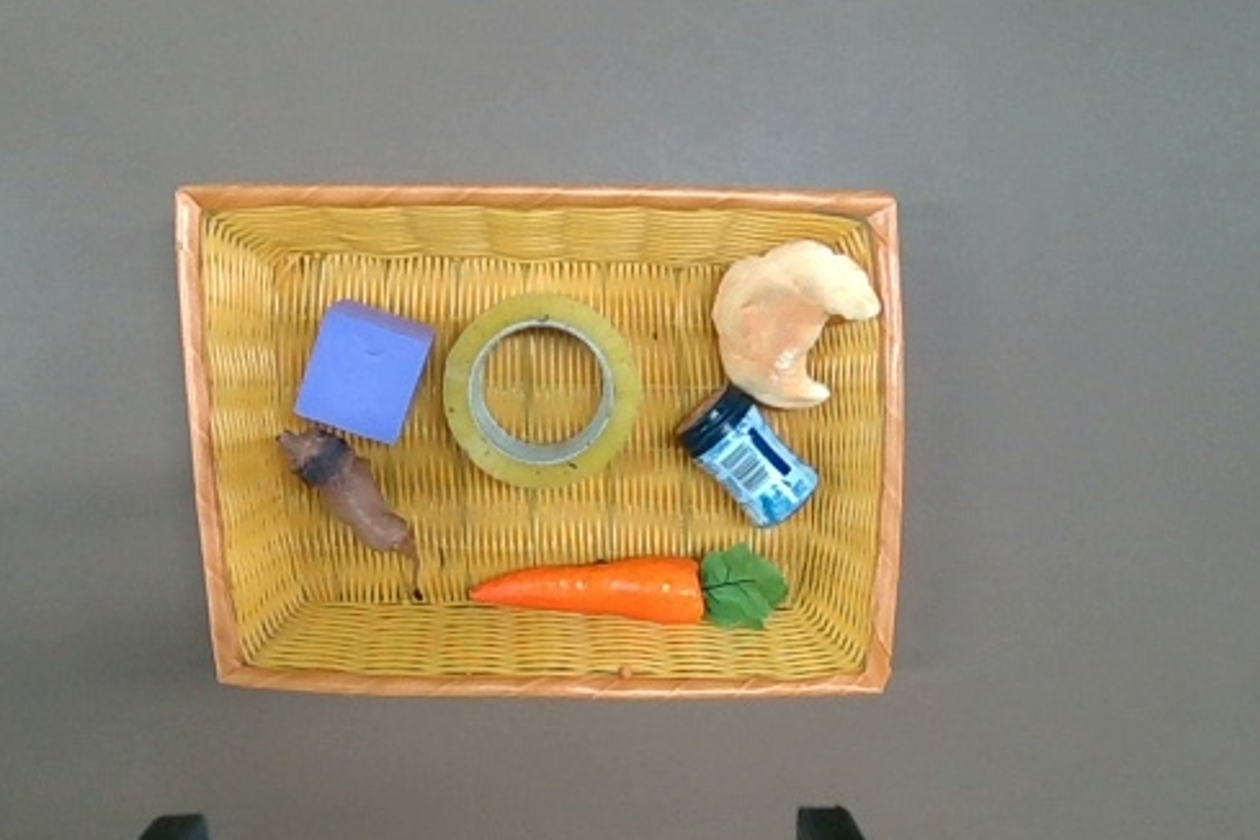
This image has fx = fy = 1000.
- How much distance lies between the small jar @ x=730, y=439 and the tape @ x=529, y=465, point to point?
Options: 0.250 m | 0.026 m | 0.055 m | 0.117 m
- 0.117 m
- Determine the length of the small jar.
Options: 0.083 m | 0.134 m
- 0.083 m
- Hey, how wide's the tape?
Options: 0.077 m | 0.110 m
- 0.110 m
- Grasp planning: width of the yellow woven tray?
Options: 0.394 m | 0.277 m | 0.559 m | 0.795 m
- 0.394 m
- How wide is the small jar, so I know how far to open the claw?
Options: 0.012 m | 0.023 m | 0.045 m | 0.006 m
- 0.045 m
